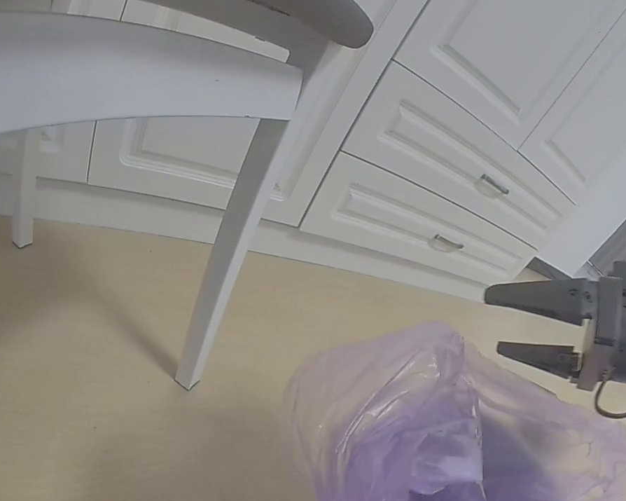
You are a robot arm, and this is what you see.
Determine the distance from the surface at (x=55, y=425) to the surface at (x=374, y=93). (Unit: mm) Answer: 669 mm.
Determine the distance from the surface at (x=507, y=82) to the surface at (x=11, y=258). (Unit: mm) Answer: 931 mm.
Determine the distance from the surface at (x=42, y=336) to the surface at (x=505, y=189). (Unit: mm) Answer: 966 mm.
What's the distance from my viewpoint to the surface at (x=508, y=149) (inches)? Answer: 30.8 in.
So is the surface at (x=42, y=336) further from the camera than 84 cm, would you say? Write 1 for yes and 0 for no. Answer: 0
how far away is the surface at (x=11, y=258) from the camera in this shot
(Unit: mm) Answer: 483 mm.
